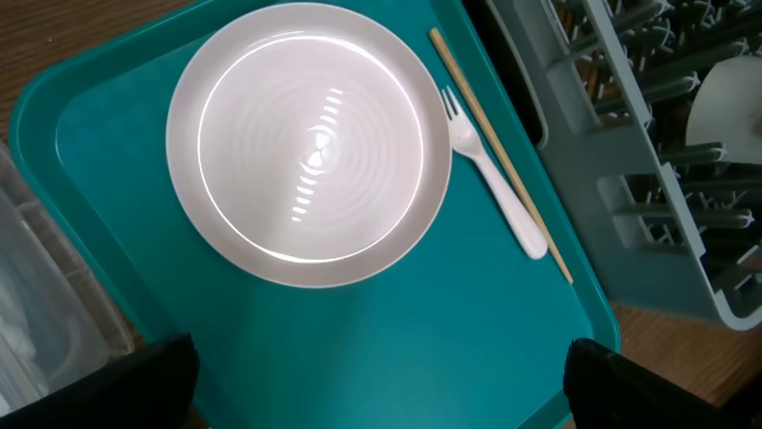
To line the gripper up with the white plate at (307, 143), it needs to move 5.1 centimeters left.
For the TCP to aim directly at the thin wooden stick, the required in-plane correction is 4.5 centimeters right and 6.1 centimeters up.
Counting only the direction the gripper points, the thin wooden stick is ahead of the jaw tips by 24.7 centimeters.
Relative to the gripper, the white fork is on the right.
